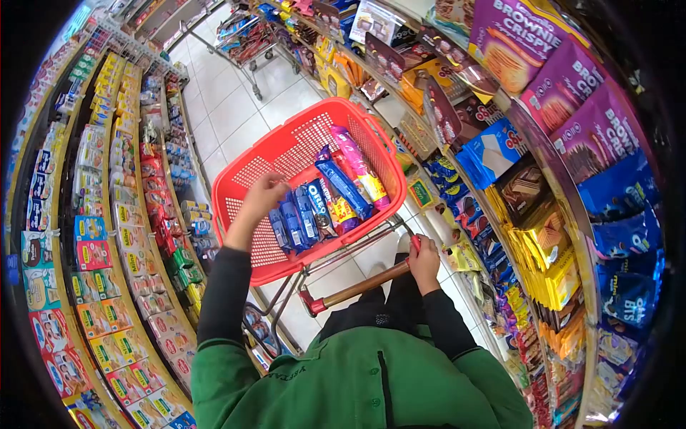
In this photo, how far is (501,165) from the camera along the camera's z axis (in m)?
0.317

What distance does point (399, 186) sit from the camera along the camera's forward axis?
0.367m

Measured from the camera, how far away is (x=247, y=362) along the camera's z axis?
228 mm

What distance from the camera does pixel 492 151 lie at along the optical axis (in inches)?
12.68

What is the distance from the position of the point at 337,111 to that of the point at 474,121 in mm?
305

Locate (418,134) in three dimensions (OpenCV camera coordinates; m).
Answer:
(0.224, -0.247, 0.596)

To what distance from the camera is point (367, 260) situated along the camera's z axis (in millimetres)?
1100

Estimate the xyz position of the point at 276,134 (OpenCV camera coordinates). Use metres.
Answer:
(-0.147, -0.183, 0.449)

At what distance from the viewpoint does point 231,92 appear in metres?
1.289

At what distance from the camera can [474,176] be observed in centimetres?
37.5

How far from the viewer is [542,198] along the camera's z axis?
0.311 meters

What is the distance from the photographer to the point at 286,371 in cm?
23.1

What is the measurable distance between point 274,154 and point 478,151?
0.443 metres

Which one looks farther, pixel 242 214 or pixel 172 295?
pixel 172 295

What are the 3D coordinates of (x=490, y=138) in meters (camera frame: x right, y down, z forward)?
(0.276, -0.147, 0.322)

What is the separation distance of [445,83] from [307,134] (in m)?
0.351

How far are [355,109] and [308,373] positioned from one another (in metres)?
0.445

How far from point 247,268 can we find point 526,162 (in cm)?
55.5

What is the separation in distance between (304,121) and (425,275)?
421 millimetres
